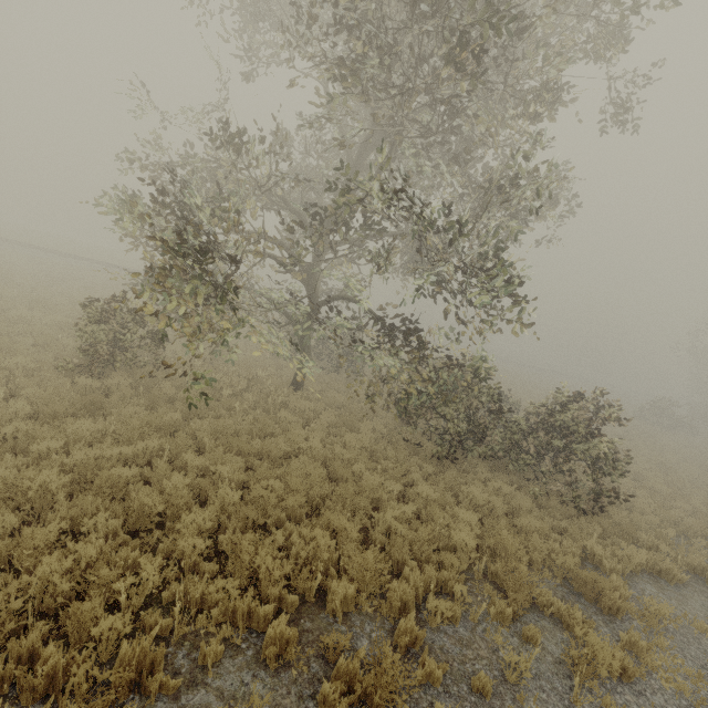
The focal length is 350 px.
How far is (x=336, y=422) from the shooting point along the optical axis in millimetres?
11992

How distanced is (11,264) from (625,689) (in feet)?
98.4

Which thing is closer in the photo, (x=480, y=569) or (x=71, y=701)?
(x=71, y=701)

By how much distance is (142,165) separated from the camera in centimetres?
1159

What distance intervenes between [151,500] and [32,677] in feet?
7.72

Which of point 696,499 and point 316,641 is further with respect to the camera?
point 696,499

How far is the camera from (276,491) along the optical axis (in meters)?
7.41

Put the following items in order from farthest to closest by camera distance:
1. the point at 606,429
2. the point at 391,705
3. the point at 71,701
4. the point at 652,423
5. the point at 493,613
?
the point at 652,423, the point at 606,429, the point at 493,613, the point at 391,705, the point at 71,701

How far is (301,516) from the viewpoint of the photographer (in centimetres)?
714

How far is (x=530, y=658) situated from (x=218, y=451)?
667cm

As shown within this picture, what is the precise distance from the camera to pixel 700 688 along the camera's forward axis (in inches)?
226

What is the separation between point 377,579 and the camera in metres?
5.76

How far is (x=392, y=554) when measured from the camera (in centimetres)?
660

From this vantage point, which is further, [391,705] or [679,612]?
[679,612]

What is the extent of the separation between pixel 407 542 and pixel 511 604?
2.00m

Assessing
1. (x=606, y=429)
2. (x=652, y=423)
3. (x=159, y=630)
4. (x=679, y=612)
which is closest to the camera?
(x=159, y=630)

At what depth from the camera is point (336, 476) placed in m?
8.81

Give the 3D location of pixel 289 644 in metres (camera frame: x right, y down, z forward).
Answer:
(-0.81, 3.65, 4.45)

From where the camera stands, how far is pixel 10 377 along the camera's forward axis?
9.12 meters

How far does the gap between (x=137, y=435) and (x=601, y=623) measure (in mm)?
9994

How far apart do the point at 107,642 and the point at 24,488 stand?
2853 mm

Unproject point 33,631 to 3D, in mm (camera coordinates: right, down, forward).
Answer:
(-3391, 2934, 3748)
